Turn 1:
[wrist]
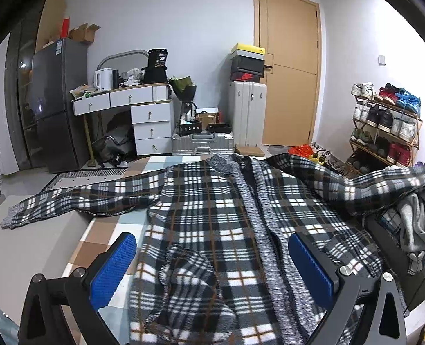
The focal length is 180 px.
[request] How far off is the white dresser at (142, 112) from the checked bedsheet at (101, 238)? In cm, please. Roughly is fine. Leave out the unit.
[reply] 107
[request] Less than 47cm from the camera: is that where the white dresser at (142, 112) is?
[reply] No
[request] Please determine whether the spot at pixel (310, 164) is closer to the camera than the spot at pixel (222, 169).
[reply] Yes
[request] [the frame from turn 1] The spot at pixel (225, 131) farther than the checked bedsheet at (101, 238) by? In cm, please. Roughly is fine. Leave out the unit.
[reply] 84
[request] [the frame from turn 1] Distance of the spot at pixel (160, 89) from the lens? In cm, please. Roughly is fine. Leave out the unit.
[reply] 112
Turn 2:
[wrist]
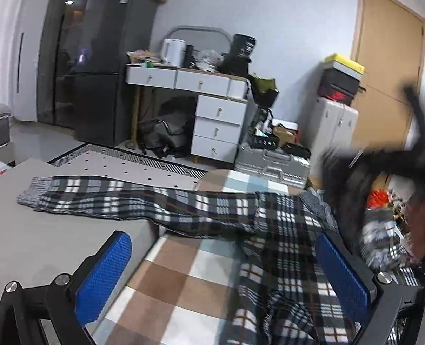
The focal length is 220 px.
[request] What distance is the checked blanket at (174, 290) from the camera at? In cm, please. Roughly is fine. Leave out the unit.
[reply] 24
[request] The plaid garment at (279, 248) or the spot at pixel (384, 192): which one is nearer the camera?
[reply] plaid garment at (279, 248)
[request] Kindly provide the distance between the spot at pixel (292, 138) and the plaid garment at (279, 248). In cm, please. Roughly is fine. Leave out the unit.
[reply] 91
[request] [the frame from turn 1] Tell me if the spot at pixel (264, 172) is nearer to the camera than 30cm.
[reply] No
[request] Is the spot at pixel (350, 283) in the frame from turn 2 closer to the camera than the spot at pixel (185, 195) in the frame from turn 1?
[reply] Yes
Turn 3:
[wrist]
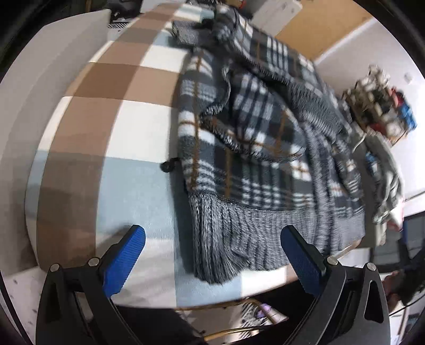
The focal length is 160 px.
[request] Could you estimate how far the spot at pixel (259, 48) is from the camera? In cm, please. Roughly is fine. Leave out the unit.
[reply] 19
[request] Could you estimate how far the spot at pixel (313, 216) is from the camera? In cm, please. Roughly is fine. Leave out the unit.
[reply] 16
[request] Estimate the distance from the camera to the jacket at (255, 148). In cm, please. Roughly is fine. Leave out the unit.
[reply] 13
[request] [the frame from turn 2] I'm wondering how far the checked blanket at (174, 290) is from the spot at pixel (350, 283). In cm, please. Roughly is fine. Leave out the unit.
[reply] 23
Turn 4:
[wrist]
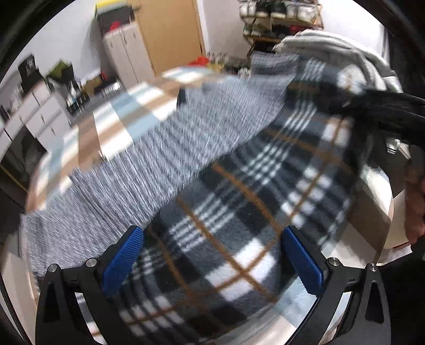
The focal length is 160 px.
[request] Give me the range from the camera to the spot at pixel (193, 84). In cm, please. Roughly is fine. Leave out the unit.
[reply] 30
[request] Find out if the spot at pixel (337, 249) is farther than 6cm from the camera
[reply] Yes
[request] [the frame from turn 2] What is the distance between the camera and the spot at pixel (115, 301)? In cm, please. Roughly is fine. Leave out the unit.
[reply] 21
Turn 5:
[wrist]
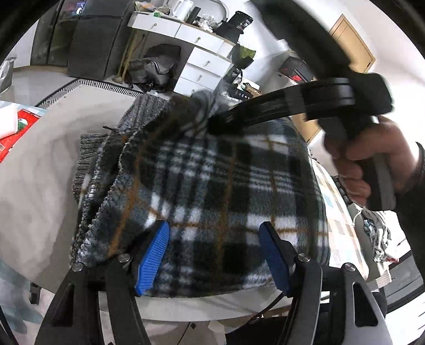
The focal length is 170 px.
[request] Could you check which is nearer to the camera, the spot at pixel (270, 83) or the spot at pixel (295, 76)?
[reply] spot at pixel (295, 76)
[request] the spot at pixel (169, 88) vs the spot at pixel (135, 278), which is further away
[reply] spot at pixel (169, 88)
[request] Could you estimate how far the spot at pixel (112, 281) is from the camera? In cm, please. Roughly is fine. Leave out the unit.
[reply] 5
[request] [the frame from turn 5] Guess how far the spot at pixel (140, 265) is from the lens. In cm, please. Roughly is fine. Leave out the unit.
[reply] 7
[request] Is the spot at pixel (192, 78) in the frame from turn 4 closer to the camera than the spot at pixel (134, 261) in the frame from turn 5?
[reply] No
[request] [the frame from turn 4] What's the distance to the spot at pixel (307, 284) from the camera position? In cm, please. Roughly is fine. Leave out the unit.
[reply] 7
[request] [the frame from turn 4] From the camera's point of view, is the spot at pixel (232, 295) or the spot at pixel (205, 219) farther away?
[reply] spot at pixel (205, 219)
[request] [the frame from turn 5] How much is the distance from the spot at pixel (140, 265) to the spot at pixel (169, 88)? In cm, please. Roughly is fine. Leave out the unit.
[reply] 139
